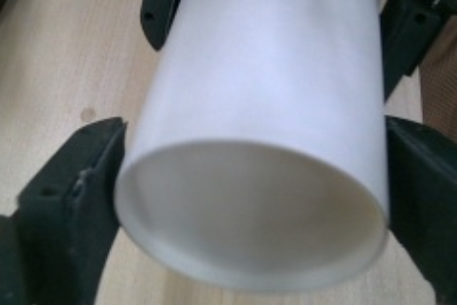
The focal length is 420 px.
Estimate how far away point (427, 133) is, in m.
0.079
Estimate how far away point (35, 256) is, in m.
0.064
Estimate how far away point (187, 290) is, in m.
0.153
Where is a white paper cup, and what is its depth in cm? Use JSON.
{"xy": [252, 187], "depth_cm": 6.7}
